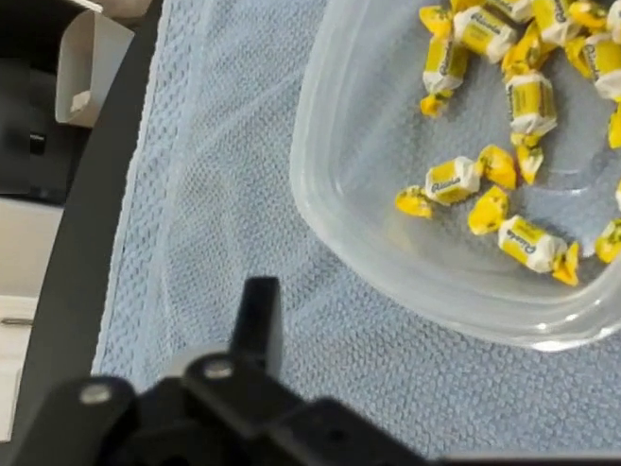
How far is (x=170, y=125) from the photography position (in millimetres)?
487

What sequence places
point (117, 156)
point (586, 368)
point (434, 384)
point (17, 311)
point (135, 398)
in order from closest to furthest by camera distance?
point (135, 398) → point (586, 368) → point (434, 384) → point (117, 156) → point (17, 311)

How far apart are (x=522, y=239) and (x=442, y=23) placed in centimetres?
10.2

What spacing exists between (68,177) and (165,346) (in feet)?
5.470

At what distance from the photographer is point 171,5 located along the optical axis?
0.510 m

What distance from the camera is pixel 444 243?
296 millimetres

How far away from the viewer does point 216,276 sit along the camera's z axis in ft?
1.379

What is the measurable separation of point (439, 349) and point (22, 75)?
6.513 ft

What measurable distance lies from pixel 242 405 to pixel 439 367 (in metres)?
0.198

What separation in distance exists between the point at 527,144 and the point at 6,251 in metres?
1.892

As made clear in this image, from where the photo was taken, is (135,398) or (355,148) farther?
(355,148)

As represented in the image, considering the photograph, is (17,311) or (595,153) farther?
(17,311)

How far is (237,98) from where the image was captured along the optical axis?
43.4 centimetres

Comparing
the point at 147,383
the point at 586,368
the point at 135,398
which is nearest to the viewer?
the point at 135,398

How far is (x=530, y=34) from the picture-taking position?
0.279 metres

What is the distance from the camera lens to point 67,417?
10.3 cm

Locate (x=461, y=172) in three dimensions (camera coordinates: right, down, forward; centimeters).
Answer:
(6.2, -2.5, 28.4)

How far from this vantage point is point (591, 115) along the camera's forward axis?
26.3 centimetres

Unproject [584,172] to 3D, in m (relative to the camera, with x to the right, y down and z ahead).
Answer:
(0.105, -0.023, 0.261)

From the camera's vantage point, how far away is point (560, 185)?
0.267m

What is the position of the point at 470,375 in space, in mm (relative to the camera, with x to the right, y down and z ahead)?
(65, 58, 279)

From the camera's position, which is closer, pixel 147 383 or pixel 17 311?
pixel 147 383
